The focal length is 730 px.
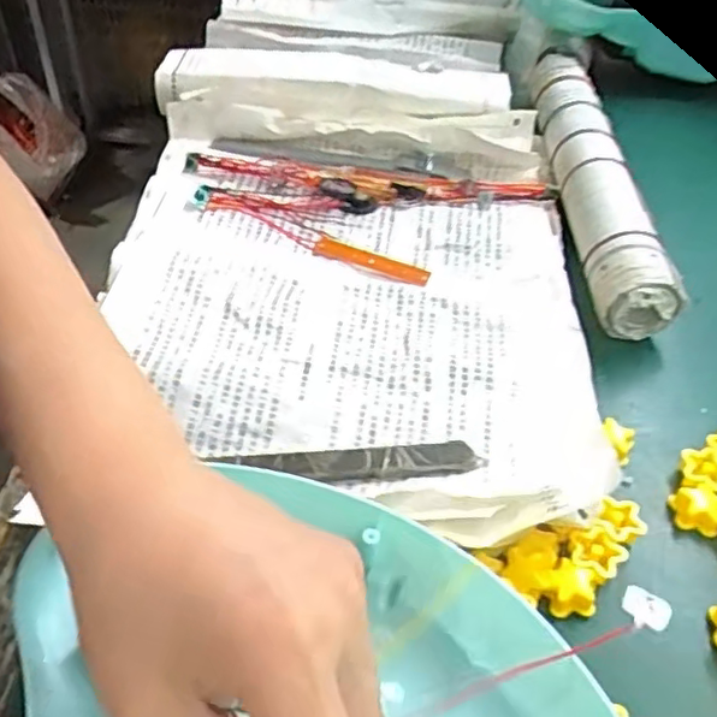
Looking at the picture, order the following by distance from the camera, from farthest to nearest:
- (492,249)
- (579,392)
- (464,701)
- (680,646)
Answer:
(492,249)
(579,392)
(680,646)
(464,701)

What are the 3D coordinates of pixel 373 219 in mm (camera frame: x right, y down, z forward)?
(11, -99, 521)

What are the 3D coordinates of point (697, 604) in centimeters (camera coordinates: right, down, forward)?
(15.9, 11.6, 34.4)

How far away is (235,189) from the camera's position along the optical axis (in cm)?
52.0

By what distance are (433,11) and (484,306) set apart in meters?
0.392

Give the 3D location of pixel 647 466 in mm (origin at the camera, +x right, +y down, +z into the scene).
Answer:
(159, 59, 403)

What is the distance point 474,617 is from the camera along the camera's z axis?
0.851 ft

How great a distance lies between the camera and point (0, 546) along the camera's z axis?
13.62 inches

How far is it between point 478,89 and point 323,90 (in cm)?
12.8

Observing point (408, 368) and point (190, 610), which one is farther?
point (408, 368)

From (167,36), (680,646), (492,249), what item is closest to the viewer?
(680,646)

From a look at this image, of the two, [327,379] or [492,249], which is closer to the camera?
[327,379]

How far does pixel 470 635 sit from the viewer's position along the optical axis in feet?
0.853

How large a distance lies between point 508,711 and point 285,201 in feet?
1.236

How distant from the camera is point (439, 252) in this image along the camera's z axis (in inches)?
19.69

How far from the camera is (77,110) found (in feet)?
5.486

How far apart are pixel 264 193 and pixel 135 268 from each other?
4.67 inches

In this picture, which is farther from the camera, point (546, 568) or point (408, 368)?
point (408, 368)

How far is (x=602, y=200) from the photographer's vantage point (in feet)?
1.693

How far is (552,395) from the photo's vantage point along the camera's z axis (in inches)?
15.63

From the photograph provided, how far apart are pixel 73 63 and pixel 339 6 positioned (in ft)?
3.729

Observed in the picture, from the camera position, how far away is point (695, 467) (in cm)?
38.4
